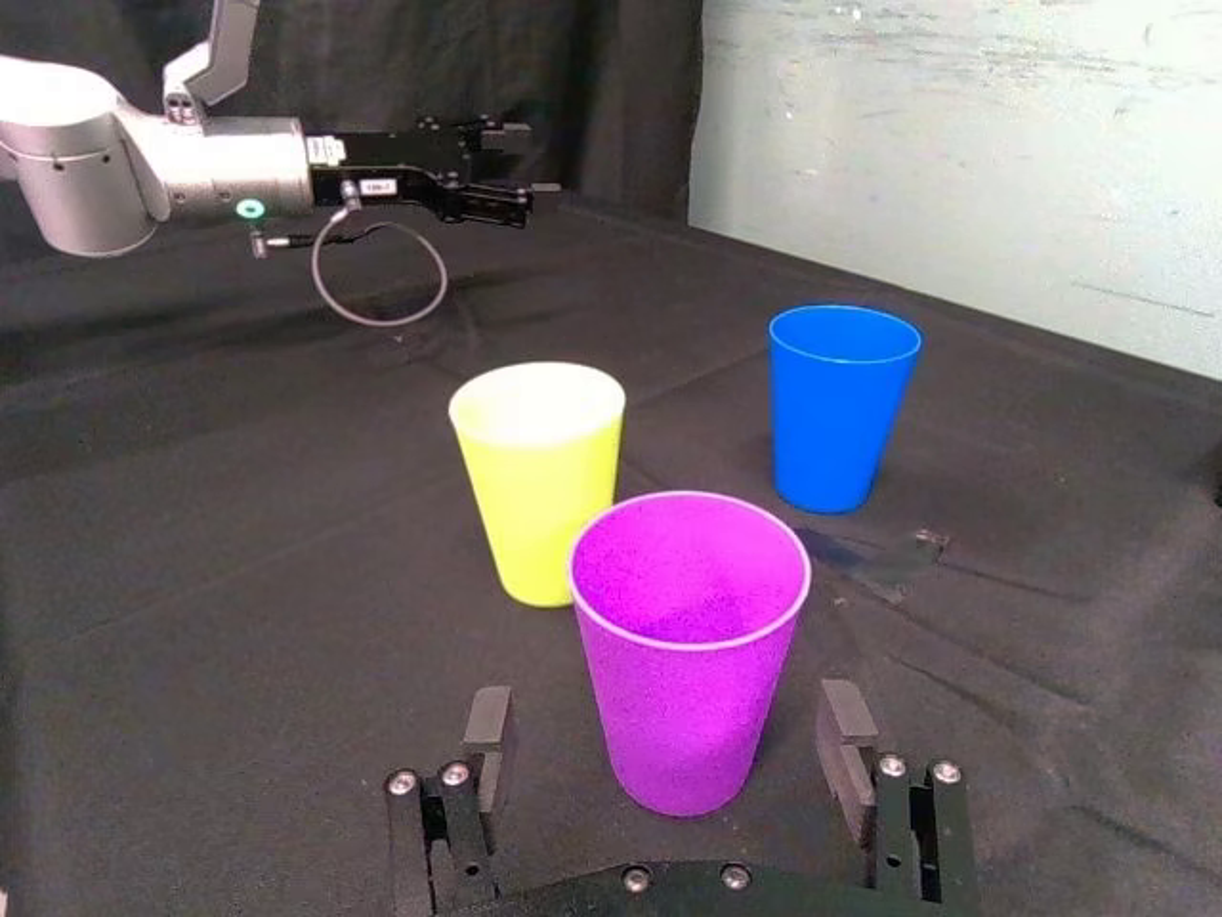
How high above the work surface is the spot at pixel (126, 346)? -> It's 0mm up.
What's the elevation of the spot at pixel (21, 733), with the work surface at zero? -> Its height is 0mm.
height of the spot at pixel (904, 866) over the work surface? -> Its height is 91mm.
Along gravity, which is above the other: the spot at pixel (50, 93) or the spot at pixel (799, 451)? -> It's the spot at pixel (50, 93).
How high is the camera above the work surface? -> The camera is at 209mm.
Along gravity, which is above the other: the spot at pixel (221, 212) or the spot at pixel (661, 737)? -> It's the spot at pixel (221, 212).
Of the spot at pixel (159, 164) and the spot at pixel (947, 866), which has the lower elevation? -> It's the spot at pixel (947, 866).
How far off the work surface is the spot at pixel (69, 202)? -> It's 118mm up.
